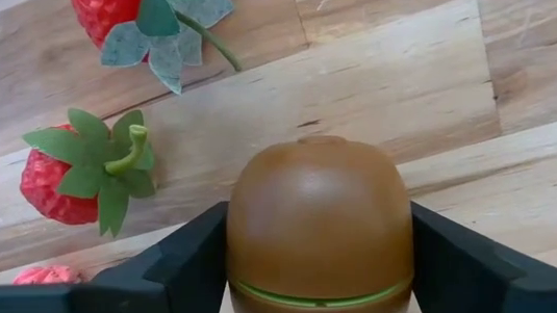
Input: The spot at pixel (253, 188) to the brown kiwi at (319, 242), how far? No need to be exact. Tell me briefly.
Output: About 2 centimeters, straight-line.
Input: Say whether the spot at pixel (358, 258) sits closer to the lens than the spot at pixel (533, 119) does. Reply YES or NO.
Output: YES
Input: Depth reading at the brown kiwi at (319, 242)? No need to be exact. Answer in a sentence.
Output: It's roughly 8 centimeters from the lens.
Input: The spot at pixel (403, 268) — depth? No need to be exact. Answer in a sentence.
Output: The depth is 8 centimeters.
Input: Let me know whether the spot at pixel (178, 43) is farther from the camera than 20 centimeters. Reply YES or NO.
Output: NO
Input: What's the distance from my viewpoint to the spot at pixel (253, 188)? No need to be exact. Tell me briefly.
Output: Close to 9 centimeters.
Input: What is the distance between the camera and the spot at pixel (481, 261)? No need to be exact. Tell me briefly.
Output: About 7 centimeters.
